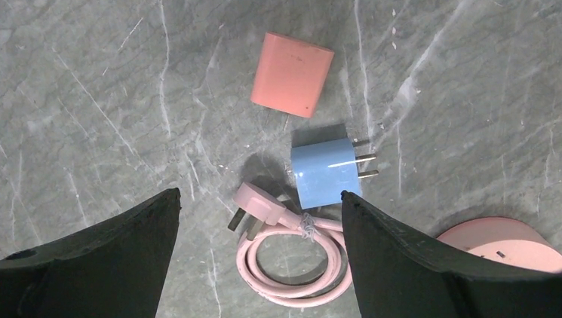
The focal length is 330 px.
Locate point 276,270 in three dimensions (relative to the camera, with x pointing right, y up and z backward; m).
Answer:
(-0.004, -0.099, -0.287)

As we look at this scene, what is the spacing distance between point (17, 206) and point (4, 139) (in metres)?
0.062

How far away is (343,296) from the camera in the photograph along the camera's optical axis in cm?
29.6

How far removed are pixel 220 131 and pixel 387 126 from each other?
119mm

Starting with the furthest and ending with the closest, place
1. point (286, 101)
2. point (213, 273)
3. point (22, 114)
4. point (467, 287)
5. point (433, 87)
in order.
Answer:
1. point (213, 273)
2. point (22, 114)
3. point (433, 87)
4. point (286, 101)
5. point (467, 287)

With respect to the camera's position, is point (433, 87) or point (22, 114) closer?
point (433, 87)

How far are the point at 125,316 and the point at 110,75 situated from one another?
0.183 metres

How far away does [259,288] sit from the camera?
27.8cm

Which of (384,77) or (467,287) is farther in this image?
(384,77)

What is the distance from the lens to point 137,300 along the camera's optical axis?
0.338 ft

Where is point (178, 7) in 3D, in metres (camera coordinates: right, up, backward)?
(-0.066, 0.097, -0.206)

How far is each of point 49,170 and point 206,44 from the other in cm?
16.9

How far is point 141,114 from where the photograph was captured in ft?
0.772

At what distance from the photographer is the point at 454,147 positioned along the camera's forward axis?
0.235 m

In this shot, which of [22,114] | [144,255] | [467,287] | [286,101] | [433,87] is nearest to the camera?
[467,287]

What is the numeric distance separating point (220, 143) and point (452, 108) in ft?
0.541

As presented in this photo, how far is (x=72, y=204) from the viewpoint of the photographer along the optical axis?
26.9 centimetres

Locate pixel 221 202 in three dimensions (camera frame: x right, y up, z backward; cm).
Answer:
(-4.8, -3.5, -26.2)

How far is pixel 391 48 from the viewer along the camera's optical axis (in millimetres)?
210

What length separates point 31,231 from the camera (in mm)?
283

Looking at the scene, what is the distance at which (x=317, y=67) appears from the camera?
0.190 m

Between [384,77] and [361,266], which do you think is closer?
[361,266]

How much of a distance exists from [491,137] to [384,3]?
121 millimetres
